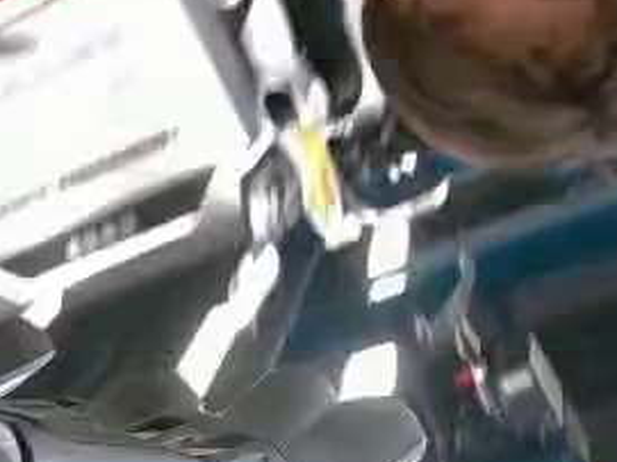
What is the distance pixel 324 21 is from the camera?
1.950 meters

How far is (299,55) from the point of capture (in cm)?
185.3

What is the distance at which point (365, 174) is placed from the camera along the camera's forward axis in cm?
208.9

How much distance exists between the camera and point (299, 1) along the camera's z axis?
1.919m
